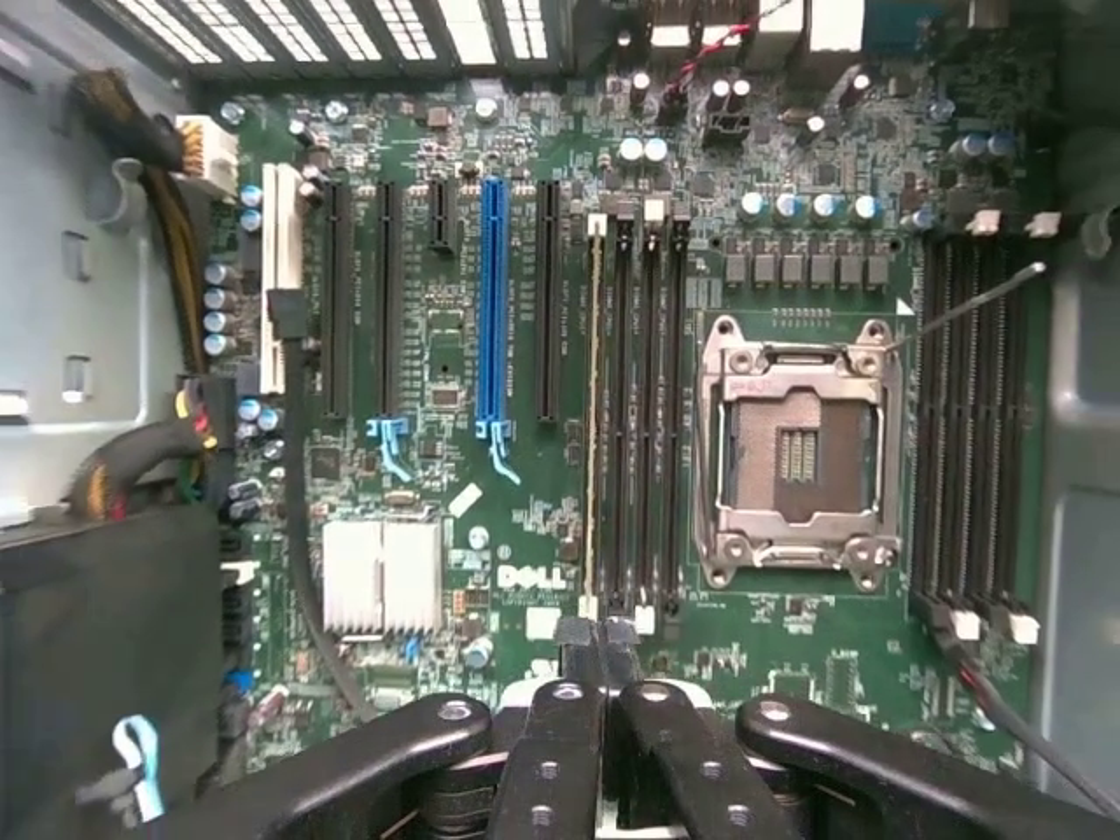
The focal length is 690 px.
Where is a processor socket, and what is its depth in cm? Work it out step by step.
Position in the image: (798, 420)
Edge pixels: (795, 568), (800, 344)
Span in pixels = sqrt((800 - 795)^2 + (568 - 344)^2) = 224 px
Physical span ≈ 8.4 cm
Distance from the camera = focal length * physical span / span in pixels = 690 * 8.4 / 224 = 25.9 cm
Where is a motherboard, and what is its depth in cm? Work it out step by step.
Position in the image: (627, 380)
Edge pixels: (241, 395), (1039, 400)
Span in pixels = sqrt((1039 - 241)^2 + (400 - 395)^2) = 798 px
Physical span ≈ 30.5 cm
Distance from the camera = focal length * physical span / span in pixels = 690 * 30.5 / 798 = 26.4 cm
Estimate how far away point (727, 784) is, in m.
0.081
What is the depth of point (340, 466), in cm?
27.3
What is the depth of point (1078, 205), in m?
0.245
